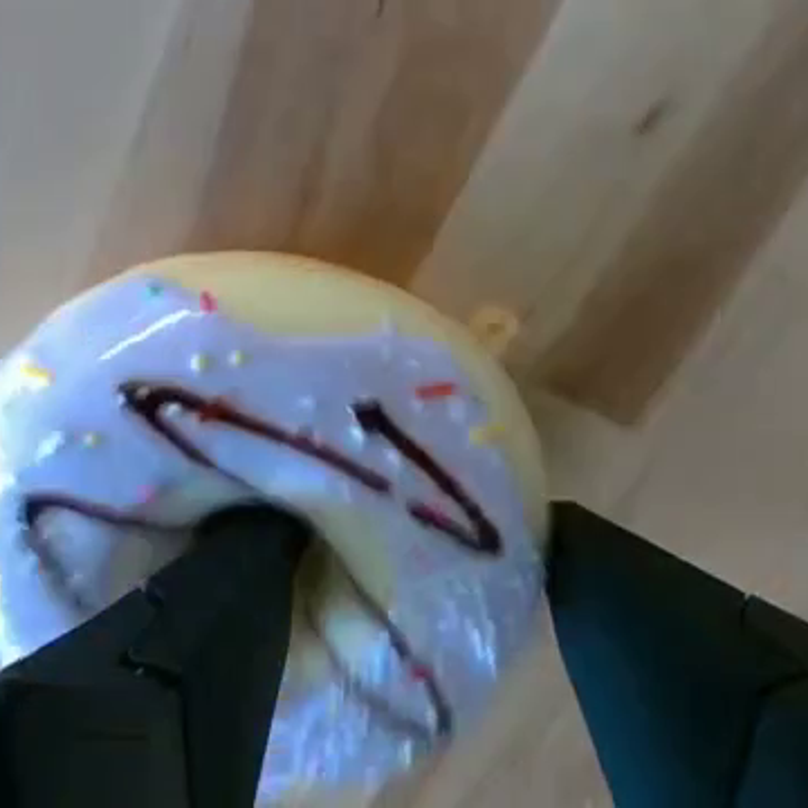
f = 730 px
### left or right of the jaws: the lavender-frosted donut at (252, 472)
Left.

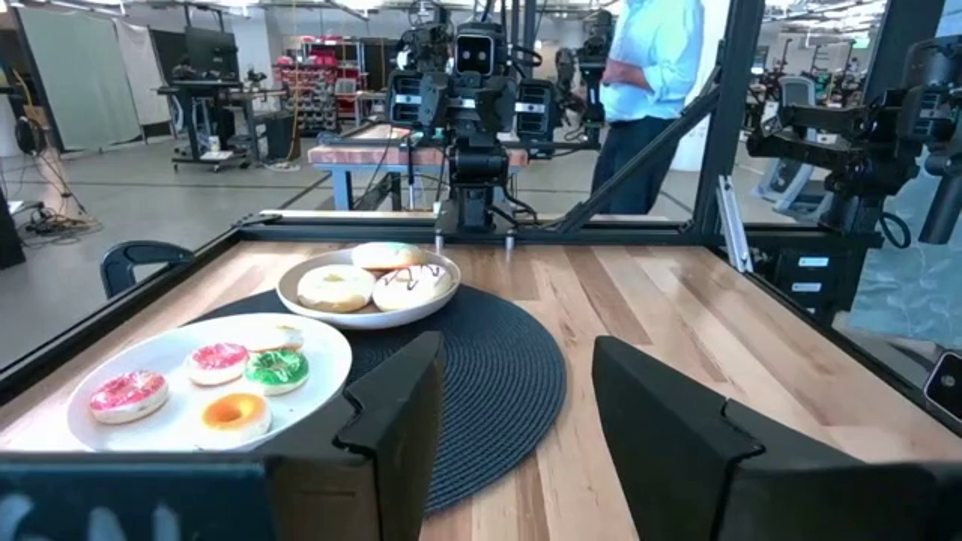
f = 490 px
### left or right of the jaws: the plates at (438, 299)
Left.

